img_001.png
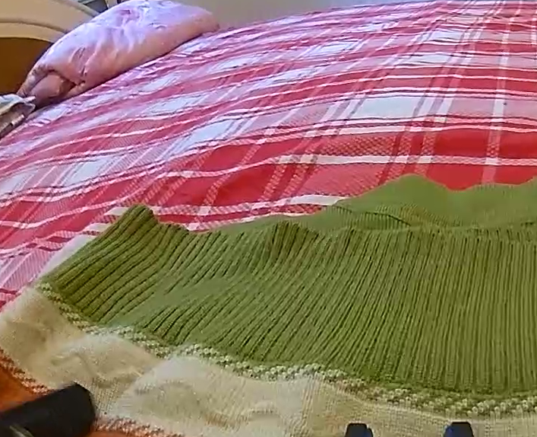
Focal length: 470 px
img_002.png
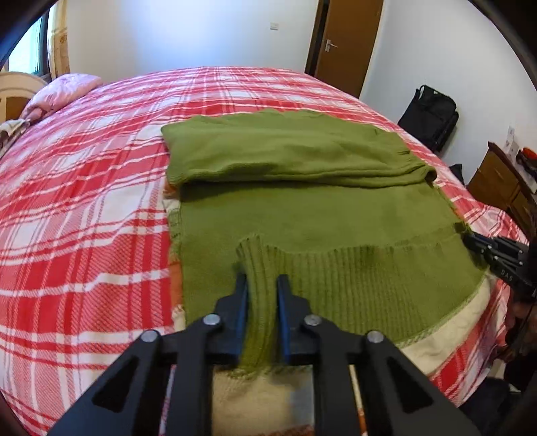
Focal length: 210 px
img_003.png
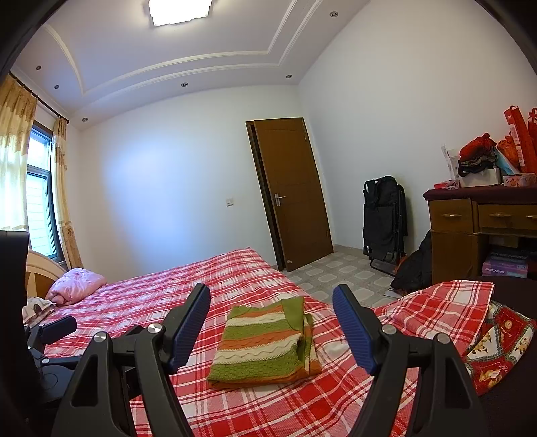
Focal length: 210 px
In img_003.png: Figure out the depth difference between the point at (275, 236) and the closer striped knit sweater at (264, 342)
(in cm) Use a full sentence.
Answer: Taking the striped knit sweater at (264, 342) as the reference, the point at (275, 236) is farther away by 225.7 cm.
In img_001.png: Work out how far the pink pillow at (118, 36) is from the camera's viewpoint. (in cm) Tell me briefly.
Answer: The pink pillow at (118, 36) sits 122.8 cm from the camera.
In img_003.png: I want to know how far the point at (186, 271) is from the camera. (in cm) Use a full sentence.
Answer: The picture puts the point at (186, 271) at a depth of 135.2 cm.
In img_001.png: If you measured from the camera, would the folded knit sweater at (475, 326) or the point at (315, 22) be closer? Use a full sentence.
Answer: Between the folded knit sweater at (475, 326) and the point at (315, 22), the one closer to the camera is the folded knit sweater at (475, 326).
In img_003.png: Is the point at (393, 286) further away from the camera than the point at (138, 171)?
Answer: no
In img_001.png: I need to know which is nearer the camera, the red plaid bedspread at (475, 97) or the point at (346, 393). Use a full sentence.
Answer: Of the red plaid bedspread at (475, 97) and the point at (346, 393), the camera is closer to the point at (346, 393).
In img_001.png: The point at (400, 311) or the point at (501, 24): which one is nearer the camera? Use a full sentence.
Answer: Checking the point at (400, 311) against the point at (501, 24), the one with less depth is the point at (400, 311).
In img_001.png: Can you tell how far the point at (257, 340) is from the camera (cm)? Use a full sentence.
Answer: The picture puts the point at (257, 340) at a depth of 16.2 cm.
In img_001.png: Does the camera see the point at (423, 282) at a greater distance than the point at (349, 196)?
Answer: no
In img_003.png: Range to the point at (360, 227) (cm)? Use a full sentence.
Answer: The picture puts the point at (360, 227) at a depth of 231.9 cm.
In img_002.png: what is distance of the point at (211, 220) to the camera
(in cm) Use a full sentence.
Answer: In camera coordinates, the point at (211, 220) has a depth of 15.0 cm.
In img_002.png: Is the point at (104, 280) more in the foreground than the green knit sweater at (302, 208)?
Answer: yes
